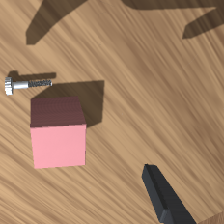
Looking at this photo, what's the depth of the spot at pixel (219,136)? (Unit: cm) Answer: 29.2
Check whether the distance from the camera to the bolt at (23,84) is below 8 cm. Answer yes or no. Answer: no
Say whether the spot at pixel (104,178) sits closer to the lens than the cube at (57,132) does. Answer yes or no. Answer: no
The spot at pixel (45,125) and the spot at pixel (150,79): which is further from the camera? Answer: spot at pixel (150,79)
